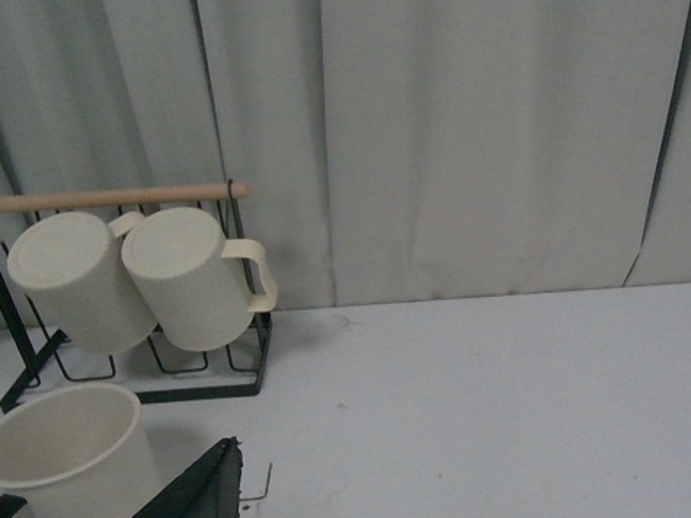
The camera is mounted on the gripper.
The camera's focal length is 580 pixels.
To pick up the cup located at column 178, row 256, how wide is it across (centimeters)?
Approx. 9.2 centimeters.
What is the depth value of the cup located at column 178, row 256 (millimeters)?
Approx. 429 millimeters.
